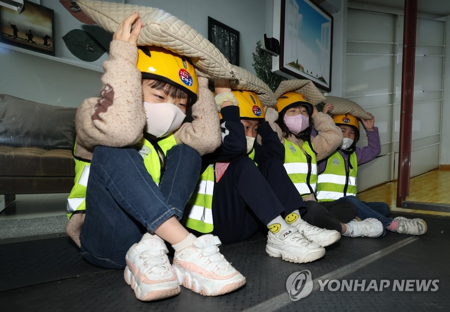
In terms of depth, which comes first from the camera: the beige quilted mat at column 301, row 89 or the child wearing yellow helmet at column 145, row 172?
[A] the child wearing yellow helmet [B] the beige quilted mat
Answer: [A] the child wearing yellow helmet
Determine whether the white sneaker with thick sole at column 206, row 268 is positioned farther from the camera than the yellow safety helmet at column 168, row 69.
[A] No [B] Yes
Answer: [A] No
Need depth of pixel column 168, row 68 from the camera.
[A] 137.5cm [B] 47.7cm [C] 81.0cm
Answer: [A] 137.5cm
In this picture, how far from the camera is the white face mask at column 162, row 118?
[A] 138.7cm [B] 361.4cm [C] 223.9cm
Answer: [A] 138.7cm
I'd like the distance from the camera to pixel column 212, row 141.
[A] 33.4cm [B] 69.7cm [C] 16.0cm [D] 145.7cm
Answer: [D] 145.7cm
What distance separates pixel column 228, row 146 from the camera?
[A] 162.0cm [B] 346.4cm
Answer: [A] 162.0cm
